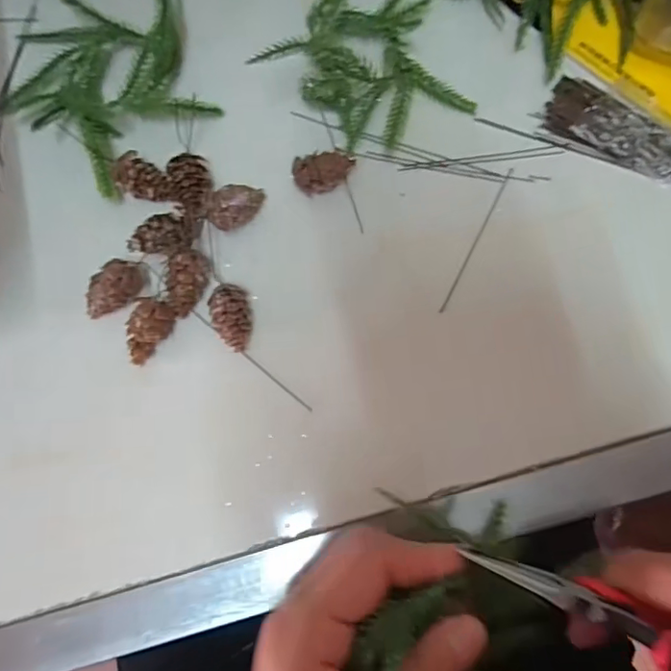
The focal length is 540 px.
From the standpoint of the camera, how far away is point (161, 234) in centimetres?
28.8

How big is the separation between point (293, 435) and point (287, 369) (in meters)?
0.036

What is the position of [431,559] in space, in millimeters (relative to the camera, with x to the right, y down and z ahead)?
(37, 87, 210)

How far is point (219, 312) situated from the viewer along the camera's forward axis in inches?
11.08

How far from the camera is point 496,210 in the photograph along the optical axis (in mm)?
311

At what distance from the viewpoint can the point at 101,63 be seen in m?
0.331

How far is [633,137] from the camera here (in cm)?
30.8

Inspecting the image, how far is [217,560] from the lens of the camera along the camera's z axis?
0.276m

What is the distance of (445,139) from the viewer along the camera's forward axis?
322 mm

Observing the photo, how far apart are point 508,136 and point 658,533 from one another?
2.339ft

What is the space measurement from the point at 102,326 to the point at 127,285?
36mm

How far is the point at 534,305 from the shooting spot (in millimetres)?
296

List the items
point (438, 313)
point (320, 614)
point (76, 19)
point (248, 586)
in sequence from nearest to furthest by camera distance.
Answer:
point (320, 614) < point (248, 586) < point (438, 313) < point (76, 19)

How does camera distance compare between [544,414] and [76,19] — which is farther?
[76,19]

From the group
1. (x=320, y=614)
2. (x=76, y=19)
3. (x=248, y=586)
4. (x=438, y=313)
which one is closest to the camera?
(x=320, y=614)

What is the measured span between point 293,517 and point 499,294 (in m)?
0.163

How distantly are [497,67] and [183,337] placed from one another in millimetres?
260

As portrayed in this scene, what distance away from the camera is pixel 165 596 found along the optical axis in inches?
10.70

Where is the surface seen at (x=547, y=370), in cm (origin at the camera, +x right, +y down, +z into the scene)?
(11.4, 1.9, 28.8)

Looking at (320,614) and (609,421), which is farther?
(609,421)

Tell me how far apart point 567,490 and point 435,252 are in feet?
0.475

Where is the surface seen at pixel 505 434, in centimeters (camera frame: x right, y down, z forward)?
(8.9, 5.2, 28.4)

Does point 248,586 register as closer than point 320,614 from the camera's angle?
No
